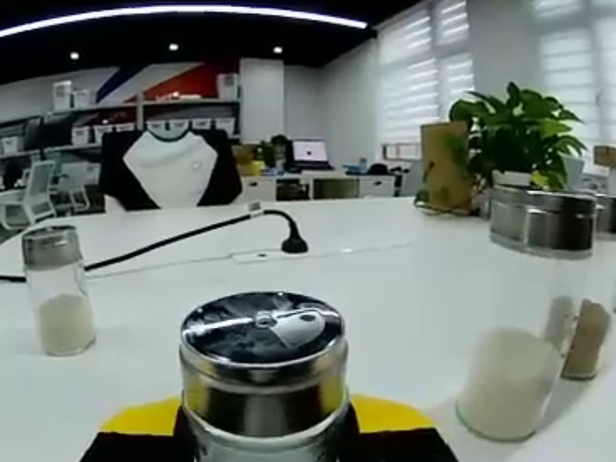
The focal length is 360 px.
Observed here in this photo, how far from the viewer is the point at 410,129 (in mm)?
3671

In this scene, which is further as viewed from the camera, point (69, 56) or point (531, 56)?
point (69, 56)

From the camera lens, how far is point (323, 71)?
18.135 feet

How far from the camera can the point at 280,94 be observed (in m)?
5.094

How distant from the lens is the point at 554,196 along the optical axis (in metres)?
0.115

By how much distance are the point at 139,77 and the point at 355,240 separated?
5226 mm

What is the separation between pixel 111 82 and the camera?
171.37 inches

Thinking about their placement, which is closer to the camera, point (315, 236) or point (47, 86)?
point (315, 236)

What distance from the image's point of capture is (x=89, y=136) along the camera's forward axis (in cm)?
415.9

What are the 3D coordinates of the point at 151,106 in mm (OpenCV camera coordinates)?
(-2196, -1821, 4455)

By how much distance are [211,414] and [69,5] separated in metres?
4.365

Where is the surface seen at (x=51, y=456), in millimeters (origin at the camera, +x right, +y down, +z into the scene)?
(-119, 107, 107)

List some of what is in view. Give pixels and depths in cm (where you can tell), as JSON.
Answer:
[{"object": "small glass seasoning bottle", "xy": [263, 426]}, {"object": "black cable", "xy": [295, 245]}, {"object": "potted plant", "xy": [518, 133], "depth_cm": 72.8}]

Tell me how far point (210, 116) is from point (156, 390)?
5.076 metres

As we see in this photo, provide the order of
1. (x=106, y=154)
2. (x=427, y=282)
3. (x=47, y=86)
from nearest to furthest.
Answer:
(x=427, y=282) → (x=106, y=154) → (x=47, y=86)

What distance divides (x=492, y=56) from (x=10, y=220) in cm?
436.1

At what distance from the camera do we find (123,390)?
17.1cm

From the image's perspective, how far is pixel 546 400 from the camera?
129 millimetres
